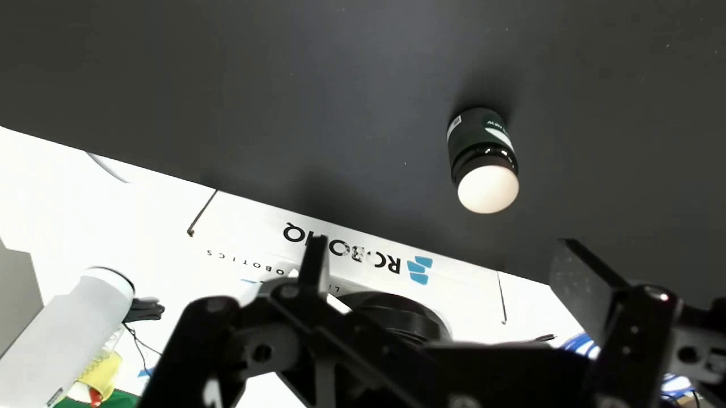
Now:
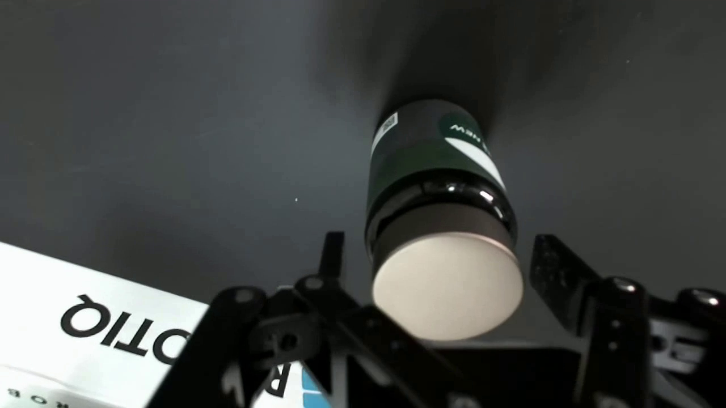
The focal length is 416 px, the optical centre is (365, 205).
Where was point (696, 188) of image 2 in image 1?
[626, 144]
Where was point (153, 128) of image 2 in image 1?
[335, 131]
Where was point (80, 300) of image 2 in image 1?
[288, 225]
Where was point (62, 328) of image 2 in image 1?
[285, 237]
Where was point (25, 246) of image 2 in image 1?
[255, 198]
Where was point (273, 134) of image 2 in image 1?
[396, 130]
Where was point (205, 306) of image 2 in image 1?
[349, 229]
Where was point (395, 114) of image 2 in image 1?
[459, 116]
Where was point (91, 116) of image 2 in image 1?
[304, 126]
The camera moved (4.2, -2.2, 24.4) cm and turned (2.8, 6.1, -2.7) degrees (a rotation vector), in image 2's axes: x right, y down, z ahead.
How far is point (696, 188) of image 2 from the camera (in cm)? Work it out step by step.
In image 1: (626, 144)
Lens distortion: small
Without the rotation = (626, 144) rotated by (-2.8, -6.1, 2.7) degrees = (569, 178)
Parallax in x = 569 − 696 = -127 px
Pixels from centre = 569 − 365 = 204 px
Depth = (focal length × move right − pixels from centre × move ahead) ÷ parallax = (416 × 4.2 − 204 × 24.4) ÷ (-127) = (1747.2 − 4977.6) ÷ (-127) = -3230.4 ÷ (-127) = 25.4 cm
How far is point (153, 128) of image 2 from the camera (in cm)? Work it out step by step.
In image 1: (335, 131)
Lens distortion: small
Without the rotation = (335, 131) rotated by (-2.8, -6.1, 2.7) degrees = (293, 149)
Parallax in x = 293 − 153 = 140 px
Pixels from centre = 293 − 365 = -72 px
Depth = (focal length × move right − pixels from centre × move ahead) ÷ parallax = (416 × 4.2 − (-72) × 24.4) ÷ 140 = (1747.2 − (-1756.8)) ÷ 140 = 3504 ÷ 140 = 25.0 cm
